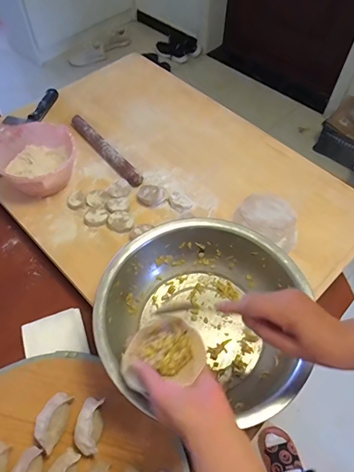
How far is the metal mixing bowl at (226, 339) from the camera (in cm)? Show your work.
Opposite edges: (95, 296), (311, 296)
Real size ≈ 32.2 cm
Size in the image = 311 − 95 = 216 px
Focal length ≈ 360 px
Distance from the camera = focal length × real size / size in the image = 360 × 32.2 / 216 = 53.7 cm
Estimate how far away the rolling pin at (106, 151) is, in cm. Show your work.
Opposite edges: (72, 117), (140, 185)
Real size ≈ 20.7 cm
Size in the image = √((140 − 72)² + (185 − 117)²) = 96 px
Distance from the camera = focal length × real size / size in the image = 360 × 20.7 / 96 = 77.6 cm
